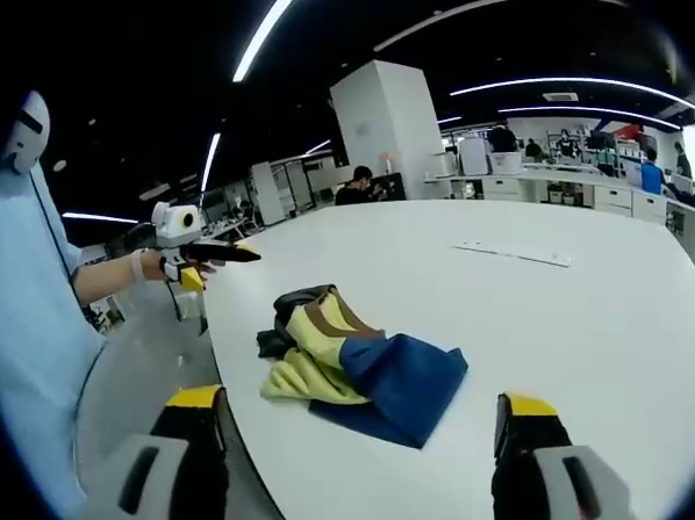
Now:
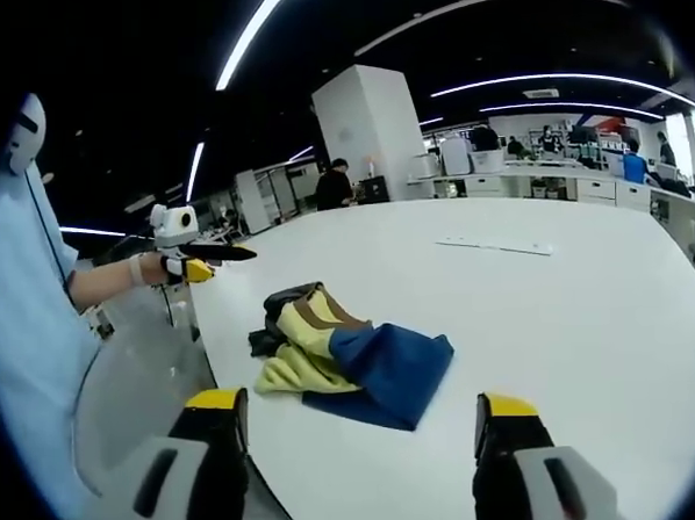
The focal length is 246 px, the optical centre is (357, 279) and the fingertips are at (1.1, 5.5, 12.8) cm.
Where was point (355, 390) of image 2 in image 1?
[363, 403]
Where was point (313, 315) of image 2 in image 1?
[324, 321]
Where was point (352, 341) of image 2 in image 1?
[364, 353]
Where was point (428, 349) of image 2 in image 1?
[441, 363]
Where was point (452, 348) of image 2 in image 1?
[466, 364]
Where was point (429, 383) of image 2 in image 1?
[440, 399]
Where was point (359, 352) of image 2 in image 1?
[370, 365]
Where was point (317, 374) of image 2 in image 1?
[326, 383]
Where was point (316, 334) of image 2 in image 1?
[327, 343]
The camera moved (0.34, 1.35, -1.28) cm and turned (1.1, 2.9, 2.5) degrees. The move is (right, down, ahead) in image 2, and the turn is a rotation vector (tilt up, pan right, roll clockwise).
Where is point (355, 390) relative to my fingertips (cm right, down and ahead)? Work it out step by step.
Same point in image 1: (363, 403)
Lens distortion: too large to triangulate
Depth by eye ≈ 24.4 cm
Right of the camera ≈ -0.3 cm
Down from the camera ≈ 11.9 cm
Offset = (right, down, depth) - fingertips = (-0.3, 11.9, 24.4) - (1.1, 5.5, 12.8) = (-1.4, 6.4, 11.6) cm
Between the fingers? no
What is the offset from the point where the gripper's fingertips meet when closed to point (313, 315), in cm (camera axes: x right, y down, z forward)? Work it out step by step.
Same point in image 1: (324, 321)
Lens distortion: small
Without the rotation = (324, 321) rotated by (-1.1, -2.9, -2.5) degrees = (313, 328)
Shift in y = 328 - 315 = 13 px
Pixels from centre = 328 - 279 = 49 px
Depth = (focal length * move down - pixels from centre * move ahead) / shift = (246 * 1.35 - 49 * (-1.28)) / 13 = (332.1 - (-62.72)) / 13 = 394.82 / 13 = 30.4 cm
Right of the camera ≈ -5.6 cm
Down from the camera ≈ 4.5 cm
Offset = (right, down, depth) - fingertips = (-5.6, 4.5, 30.4) - (1.1, 5.5, 12.8) = (-6.7, -1.0, 17.6) cm
Between the fingers? no
